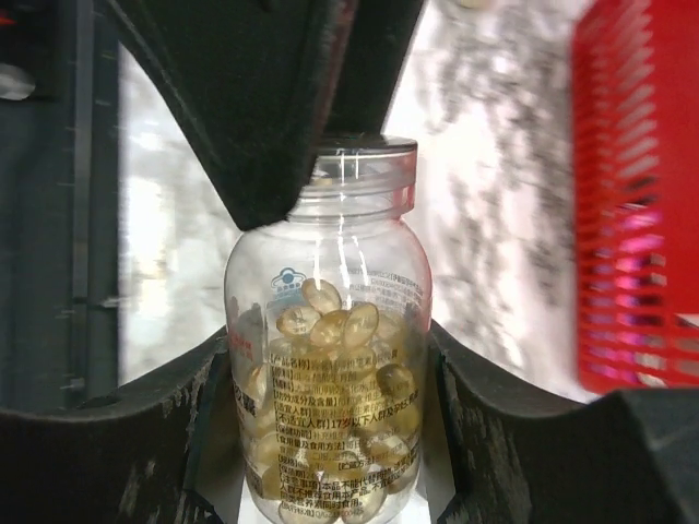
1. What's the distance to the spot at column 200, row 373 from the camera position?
9.1cm.
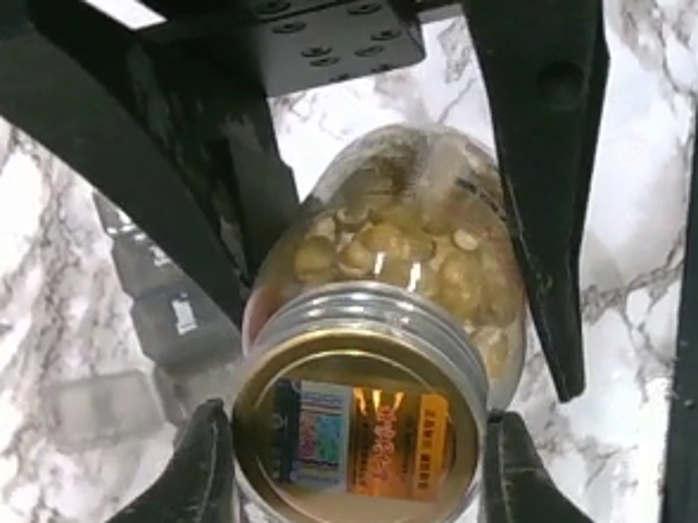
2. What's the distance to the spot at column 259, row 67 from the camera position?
19.8cm.
